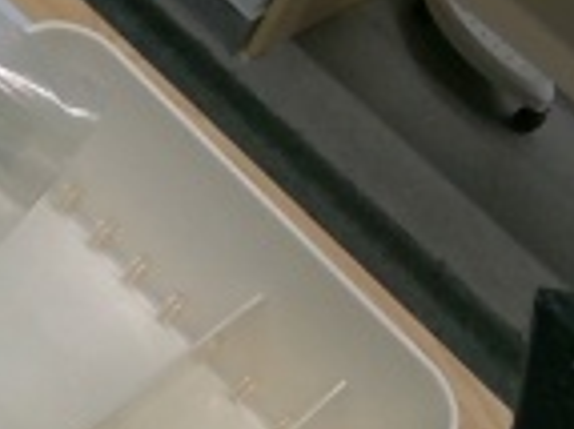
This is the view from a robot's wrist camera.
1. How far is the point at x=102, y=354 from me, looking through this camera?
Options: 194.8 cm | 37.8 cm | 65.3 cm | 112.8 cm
37.8 cm
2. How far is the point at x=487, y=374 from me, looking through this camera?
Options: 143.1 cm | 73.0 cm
143.1 cm
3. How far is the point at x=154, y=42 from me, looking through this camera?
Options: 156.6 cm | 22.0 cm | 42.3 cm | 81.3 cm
156.6 cm
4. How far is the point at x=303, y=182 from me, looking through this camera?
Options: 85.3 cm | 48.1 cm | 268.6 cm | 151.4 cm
151.4 cm
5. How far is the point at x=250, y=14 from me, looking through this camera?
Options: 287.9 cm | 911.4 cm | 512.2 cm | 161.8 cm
161.8 cm
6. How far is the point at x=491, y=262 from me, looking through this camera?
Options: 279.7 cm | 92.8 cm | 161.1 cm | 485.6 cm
161.1 cm
